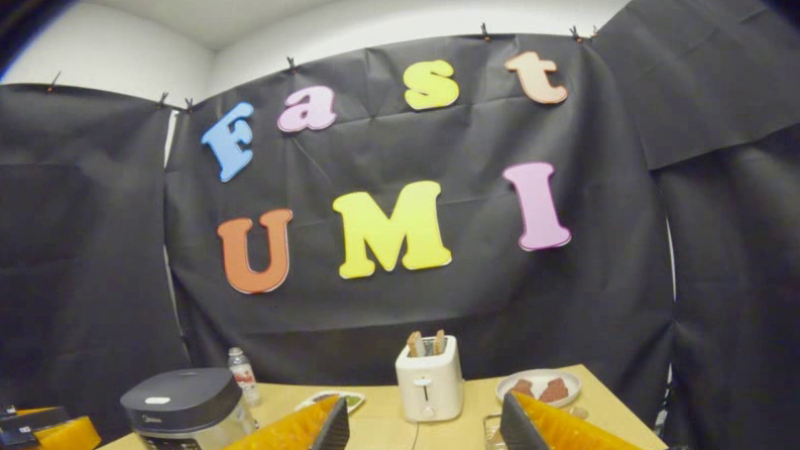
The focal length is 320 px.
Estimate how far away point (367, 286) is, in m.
0.986
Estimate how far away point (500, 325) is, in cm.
92.4
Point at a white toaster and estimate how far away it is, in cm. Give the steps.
Pixel: (429, 374)
Opposite edges: (399, 386), (462, 375)
Size in pixels = √((462 − 399)² + (386 − 375)²) = 64 px
Real size ≈ 13.3 cm
Depth = focal length × real size / size in pixels = 320 × 13.3 / 64 = 66.5 cm
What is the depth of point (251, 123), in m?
1.025
